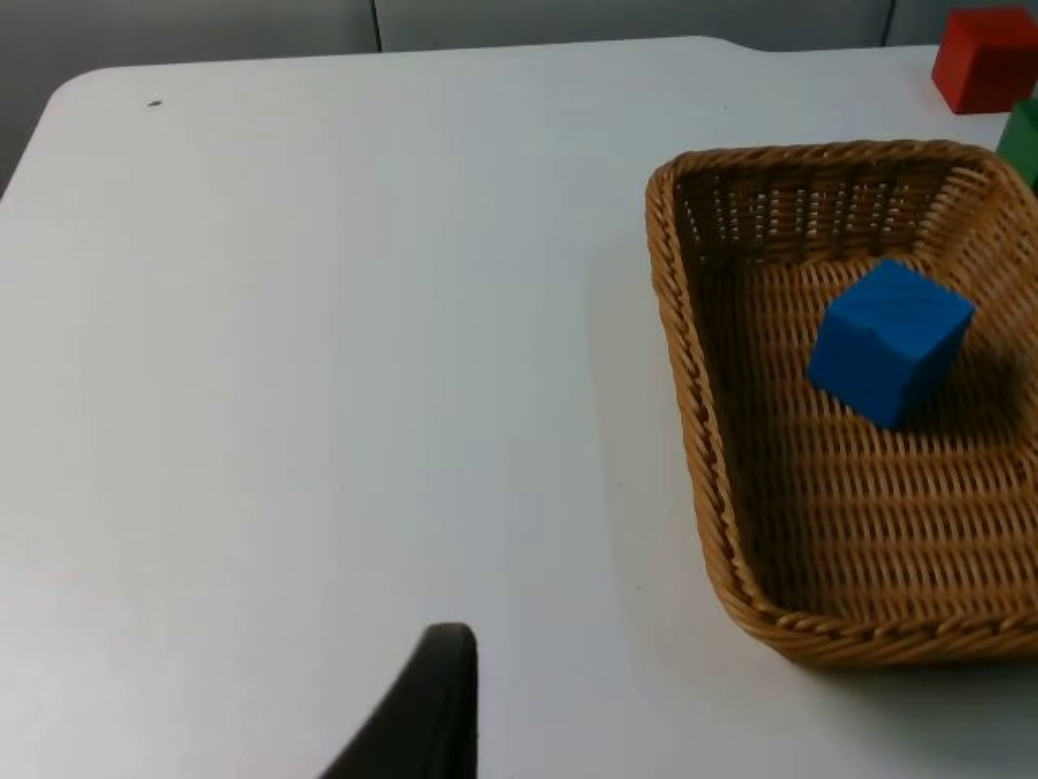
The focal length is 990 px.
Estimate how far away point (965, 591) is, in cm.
43.5
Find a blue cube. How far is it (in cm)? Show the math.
Pixel: (889, 341)
Edges: (848, 404), (925, 278)
Size in the image = √((925 − 848)² + (404 − 278)²) = 148 px
Physical size ≈ 7.0 cm
Distance = focal length × physical size / size in the image = 990 × 7.0 / 148 = 46.8 cm
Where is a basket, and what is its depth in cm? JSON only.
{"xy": [690, 374], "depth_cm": 44.8}
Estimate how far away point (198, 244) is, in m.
0.62
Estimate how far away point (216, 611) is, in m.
0.45
